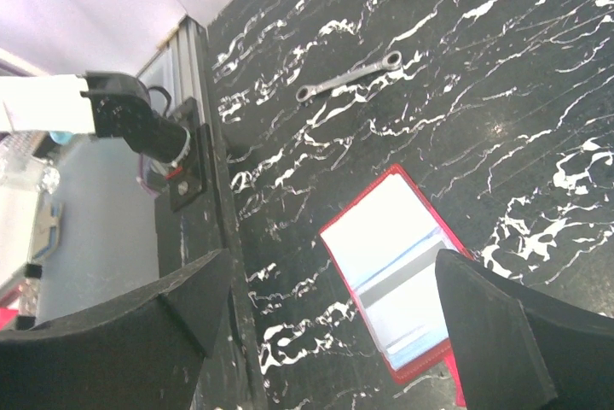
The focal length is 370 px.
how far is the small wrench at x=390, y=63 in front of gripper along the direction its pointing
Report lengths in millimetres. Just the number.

285

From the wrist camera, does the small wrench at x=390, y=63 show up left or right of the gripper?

right

